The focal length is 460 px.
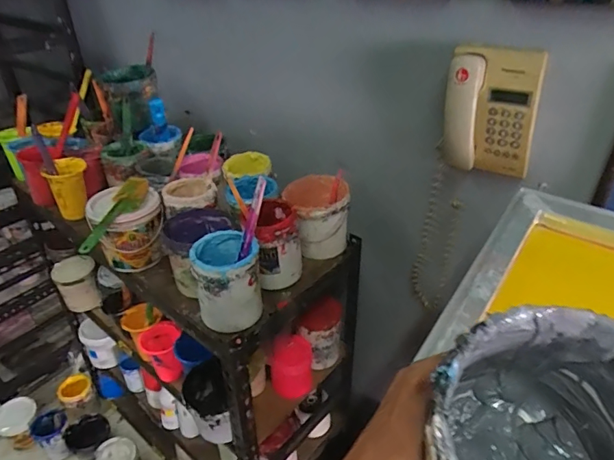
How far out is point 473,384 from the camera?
0.326 m

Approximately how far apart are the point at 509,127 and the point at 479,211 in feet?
0.556

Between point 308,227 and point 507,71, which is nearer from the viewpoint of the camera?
point 507,71

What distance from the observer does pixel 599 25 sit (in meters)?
0.557

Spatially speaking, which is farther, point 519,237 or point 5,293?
point 5,293

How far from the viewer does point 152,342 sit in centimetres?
101.6

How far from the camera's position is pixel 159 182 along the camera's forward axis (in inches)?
37.53

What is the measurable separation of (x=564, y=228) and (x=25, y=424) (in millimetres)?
1586

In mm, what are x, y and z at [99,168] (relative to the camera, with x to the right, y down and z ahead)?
(-462, -138, 1020)

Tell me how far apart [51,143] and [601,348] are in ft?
4.066

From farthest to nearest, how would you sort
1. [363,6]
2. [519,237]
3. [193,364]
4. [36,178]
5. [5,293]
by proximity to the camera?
[5,293] > [36,178] > [193,364] > [363,6] > [519,237]

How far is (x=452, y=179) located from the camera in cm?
77.7

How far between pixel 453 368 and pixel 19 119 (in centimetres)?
131.7

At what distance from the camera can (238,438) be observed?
894 millimetres

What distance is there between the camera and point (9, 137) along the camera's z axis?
1125mm

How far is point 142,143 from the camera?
1.048 m

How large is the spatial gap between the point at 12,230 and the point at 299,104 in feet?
5.815

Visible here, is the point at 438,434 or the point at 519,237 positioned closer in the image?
the point at 438,434

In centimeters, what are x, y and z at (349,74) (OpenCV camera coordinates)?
(10.4, -37.7, 111.3)

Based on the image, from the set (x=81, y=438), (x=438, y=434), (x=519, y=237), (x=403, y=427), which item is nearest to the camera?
(x=438, y=434)

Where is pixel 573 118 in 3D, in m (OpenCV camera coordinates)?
(0.364, -0.152, 0.626)

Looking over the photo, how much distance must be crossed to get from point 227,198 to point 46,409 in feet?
3.971

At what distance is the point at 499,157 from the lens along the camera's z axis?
0.708m
